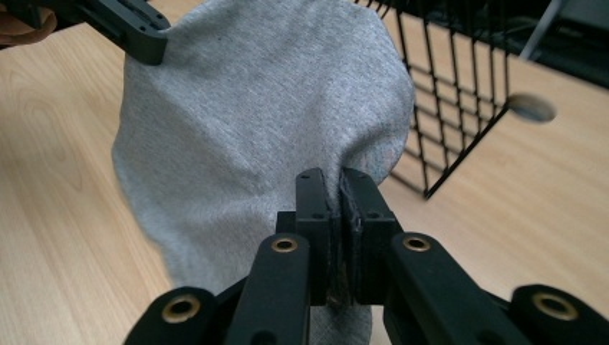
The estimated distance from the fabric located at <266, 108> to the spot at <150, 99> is 7 cm.
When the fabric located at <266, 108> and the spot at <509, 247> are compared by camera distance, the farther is the spot at <509, 247>.
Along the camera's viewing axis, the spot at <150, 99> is 19 cm out.
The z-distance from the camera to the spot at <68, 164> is 29 cm.
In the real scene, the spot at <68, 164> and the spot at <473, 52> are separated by 43 cm, point to point.
